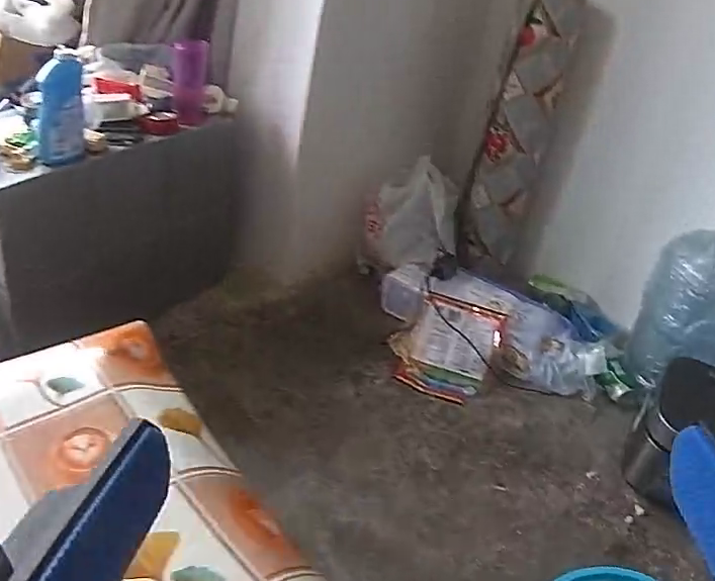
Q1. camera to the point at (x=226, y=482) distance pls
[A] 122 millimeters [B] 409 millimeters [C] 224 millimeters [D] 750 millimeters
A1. [B] 409 millimeters

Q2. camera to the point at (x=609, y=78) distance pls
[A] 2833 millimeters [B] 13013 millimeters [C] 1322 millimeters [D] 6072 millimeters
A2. [C] 1322 millimeters

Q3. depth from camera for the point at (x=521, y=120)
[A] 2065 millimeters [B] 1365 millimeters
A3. [B] 1365 millimeters

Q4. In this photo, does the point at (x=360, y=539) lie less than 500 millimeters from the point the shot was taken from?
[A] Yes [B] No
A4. [B] No

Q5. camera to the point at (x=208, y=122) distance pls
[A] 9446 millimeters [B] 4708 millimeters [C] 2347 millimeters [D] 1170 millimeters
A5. [D] 1170 millimeters

